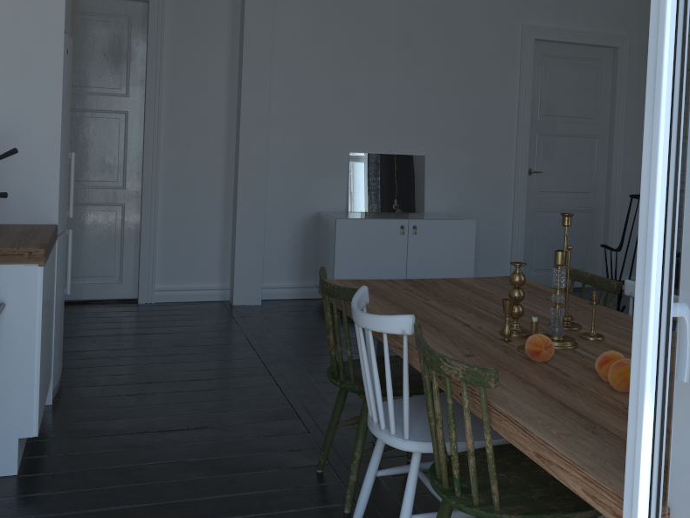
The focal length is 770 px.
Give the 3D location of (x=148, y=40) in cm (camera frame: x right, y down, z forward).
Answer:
(-151, -168, 584)

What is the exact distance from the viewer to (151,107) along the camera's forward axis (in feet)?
19.5

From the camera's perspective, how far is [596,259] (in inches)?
293

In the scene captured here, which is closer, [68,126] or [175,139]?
[68,126]

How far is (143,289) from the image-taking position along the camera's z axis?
20.2 ft

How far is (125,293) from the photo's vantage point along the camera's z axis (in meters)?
6.20

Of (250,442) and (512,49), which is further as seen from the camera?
(512,49)

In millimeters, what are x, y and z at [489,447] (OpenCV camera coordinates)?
(354, 456, 1930)

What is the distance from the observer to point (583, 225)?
7.33 metres

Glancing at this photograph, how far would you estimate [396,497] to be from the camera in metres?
3.04

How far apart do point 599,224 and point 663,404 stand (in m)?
8.11

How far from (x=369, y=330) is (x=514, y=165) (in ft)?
16.0

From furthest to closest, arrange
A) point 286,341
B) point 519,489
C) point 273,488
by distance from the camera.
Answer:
point 286,341
point 273,488
point 519,489

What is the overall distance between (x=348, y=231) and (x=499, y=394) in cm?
406

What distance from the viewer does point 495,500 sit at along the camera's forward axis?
1.98 meters

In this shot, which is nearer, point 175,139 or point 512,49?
point 175,139

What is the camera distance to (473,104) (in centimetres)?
674

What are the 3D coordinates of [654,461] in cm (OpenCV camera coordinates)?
(283, 184, 717)

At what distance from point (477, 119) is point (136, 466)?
179 inches

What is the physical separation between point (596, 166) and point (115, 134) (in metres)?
4.41

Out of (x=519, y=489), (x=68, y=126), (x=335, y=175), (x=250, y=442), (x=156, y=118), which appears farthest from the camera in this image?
(x=335, y=175)

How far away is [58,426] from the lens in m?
3.64

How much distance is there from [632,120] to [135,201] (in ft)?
15.3
